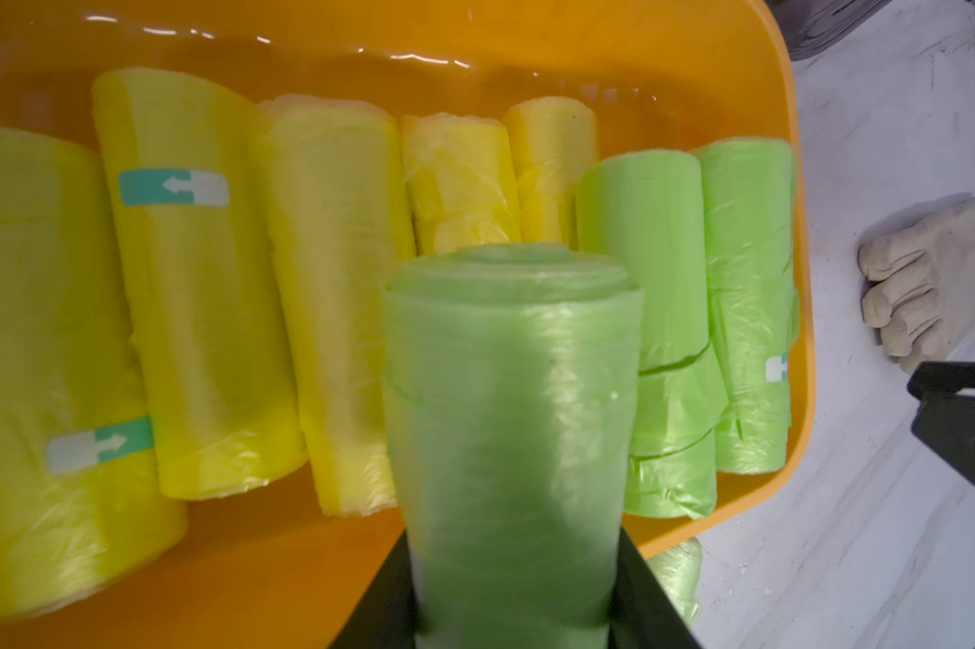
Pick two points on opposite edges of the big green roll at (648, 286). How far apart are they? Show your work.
Actual size ≈ 12.2 cm
Edges: (633, 153), (675, 516)
Size in pixels = sqrt((675 - 633)^2 + (516 - 153)^2) = 365 px
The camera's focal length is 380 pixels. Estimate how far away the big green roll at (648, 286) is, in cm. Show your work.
Distance from the camera = focal length * actual size / size in pixels = 380 * 12.2 / 365 = 12.7 cm
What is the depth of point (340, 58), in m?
0.175
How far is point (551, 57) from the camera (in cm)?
20.1
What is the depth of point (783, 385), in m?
0.158
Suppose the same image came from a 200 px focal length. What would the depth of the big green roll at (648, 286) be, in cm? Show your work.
Distance from the camera = focal length * actual size / size in pixels = 200 * 12.2 / 365 = 6.7 cm
